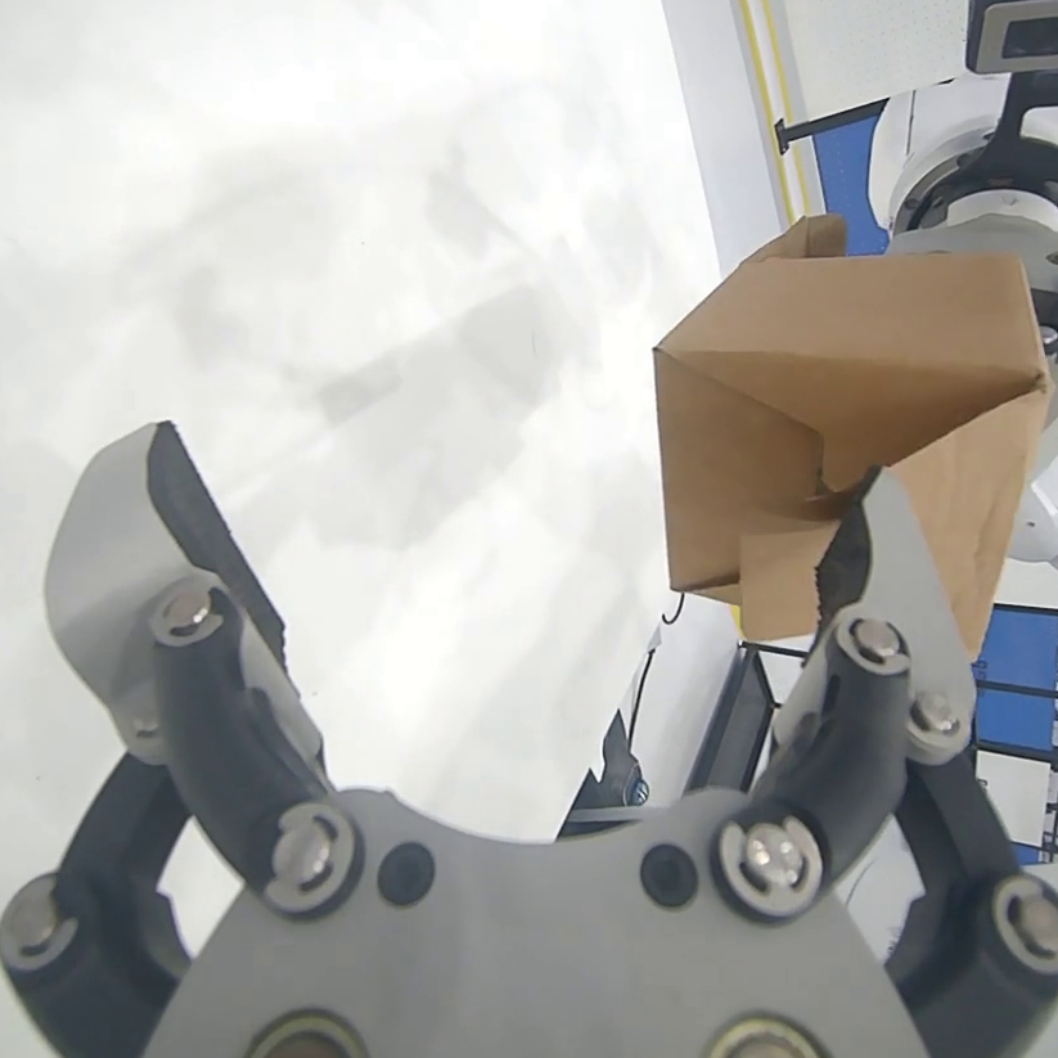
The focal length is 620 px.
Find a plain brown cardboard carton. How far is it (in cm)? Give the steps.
Location: (819, 367)
Edge pixels: (658, 419), (1038, 442)
Apparent size = sqrt((1038 - 658)^2 + (442 - 419)^2) = 381 px
True size: about 8.2 cm
Depth = focal length * true size / apparent size = 620 * 8.2 / 381 = 13.3 cm
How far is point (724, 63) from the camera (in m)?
2.305
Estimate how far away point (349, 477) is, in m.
0.287
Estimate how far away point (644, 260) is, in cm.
52.7
